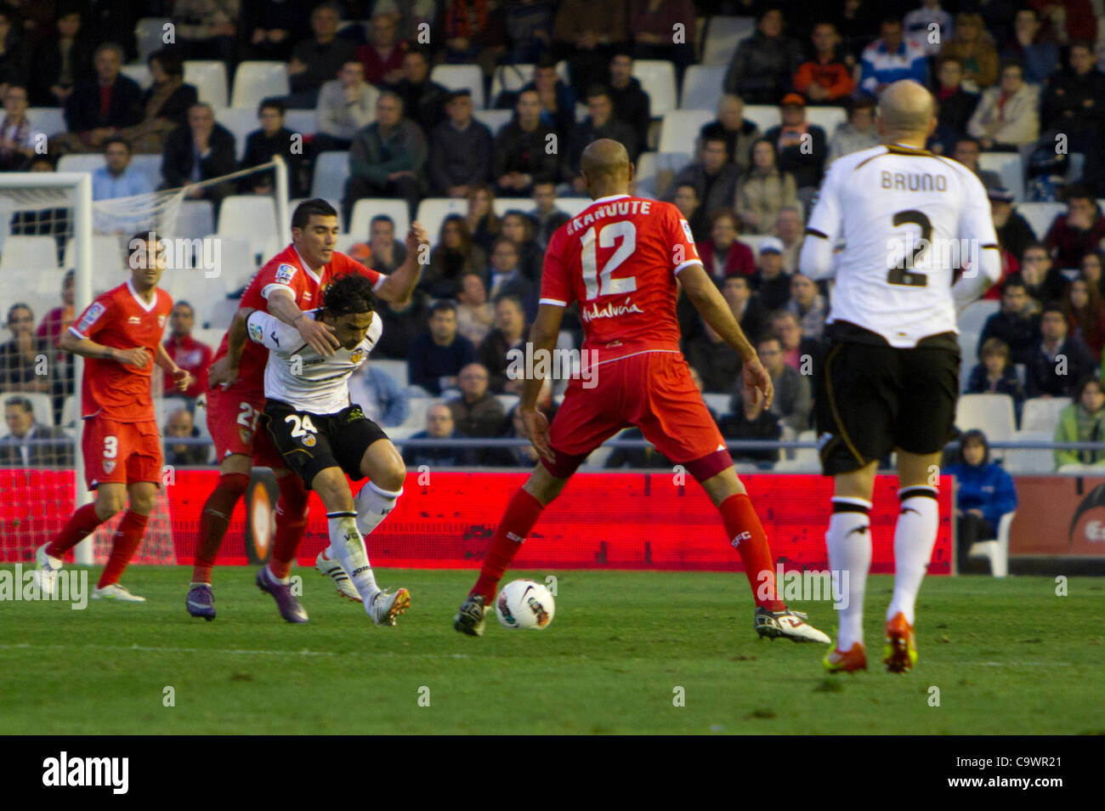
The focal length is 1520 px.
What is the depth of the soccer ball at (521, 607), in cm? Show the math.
Opposite edges: (495, 604), (555, 604)
True span ≈ 28.2 cm
Span in pixels = 555 − 495 = 60 px
Distance = focal length × true span ÷ span in pixels = 1520 × 28.2 ÷ 60 = 714.4 cm
